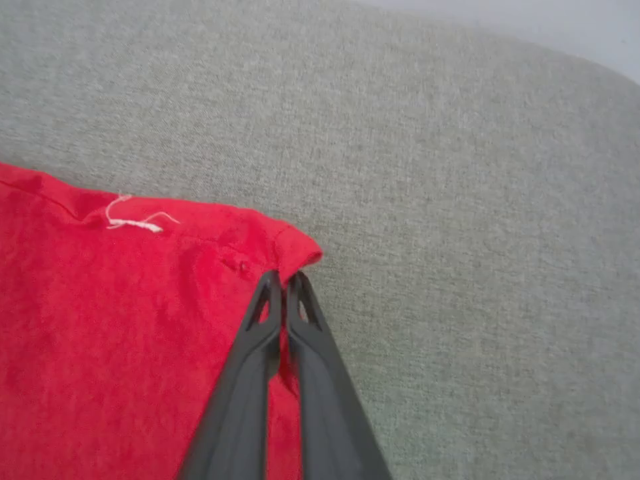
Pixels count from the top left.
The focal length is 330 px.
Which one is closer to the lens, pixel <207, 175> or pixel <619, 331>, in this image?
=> pixel <207, 175>
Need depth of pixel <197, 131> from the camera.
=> 6.2 inches
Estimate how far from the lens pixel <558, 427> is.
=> 6.0 inches
